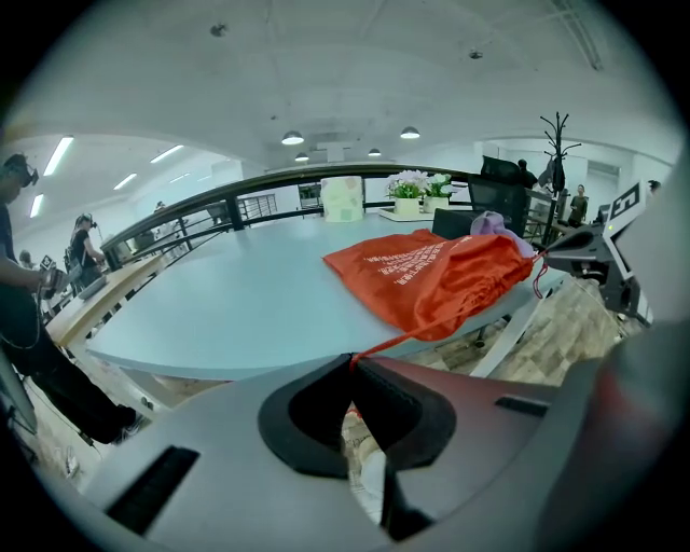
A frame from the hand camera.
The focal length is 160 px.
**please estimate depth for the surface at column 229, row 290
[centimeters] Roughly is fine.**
That's 26cm.

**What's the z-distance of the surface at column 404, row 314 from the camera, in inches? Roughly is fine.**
6in, roughly.

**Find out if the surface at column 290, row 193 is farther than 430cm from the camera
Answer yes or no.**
Yes

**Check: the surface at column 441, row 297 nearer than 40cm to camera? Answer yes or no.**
Yes

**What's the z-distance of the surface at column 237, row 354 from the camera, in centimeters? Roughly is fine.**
Estimated at 14cm.

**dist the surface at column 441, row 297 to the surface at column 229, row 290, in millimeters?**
~326mm

